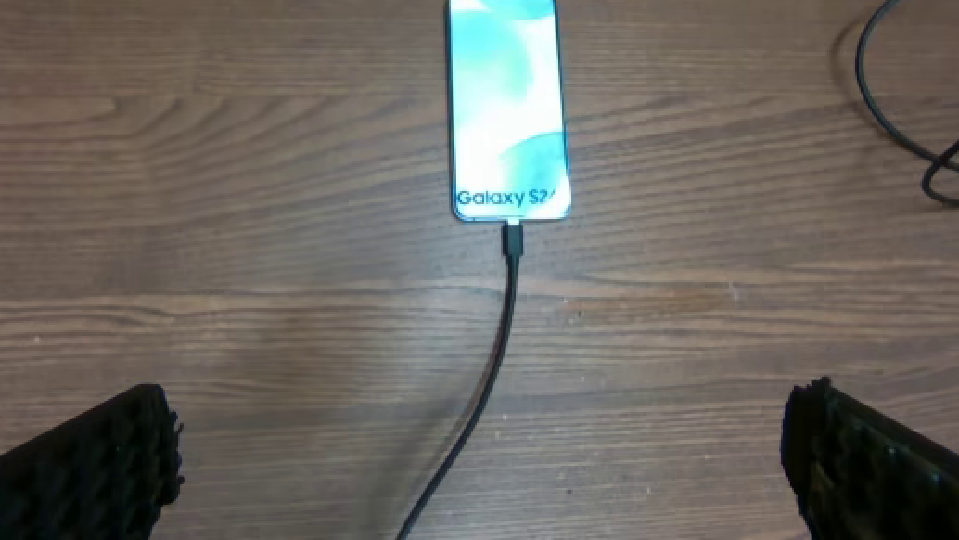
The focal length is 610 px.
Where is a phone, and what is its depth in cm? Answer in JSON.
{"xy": [511, 166], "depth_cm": 38.7}
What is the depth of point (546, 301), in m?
0.381
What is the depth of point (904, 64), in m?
0.449
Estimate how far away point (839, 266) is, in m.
0.409
